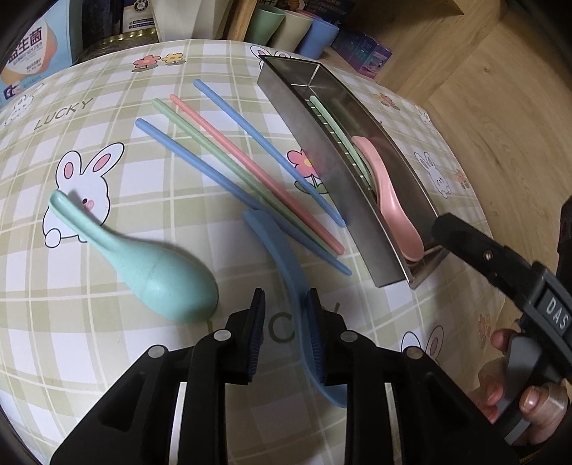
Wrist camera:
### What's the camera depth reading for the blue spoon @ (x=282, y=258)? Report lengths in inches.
6

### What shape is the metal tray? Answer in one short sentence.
The metal tray is a long, narrow rectangle.

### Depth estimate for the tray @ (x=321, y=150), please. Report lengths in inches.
7

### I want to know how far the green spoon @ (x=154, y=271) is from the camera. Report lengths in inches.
4

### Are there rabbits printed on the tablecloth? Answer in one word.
Yes

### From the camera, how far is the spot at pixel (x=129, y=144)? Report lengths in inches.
6

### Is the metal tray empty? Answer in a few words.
No, it holds utensils.

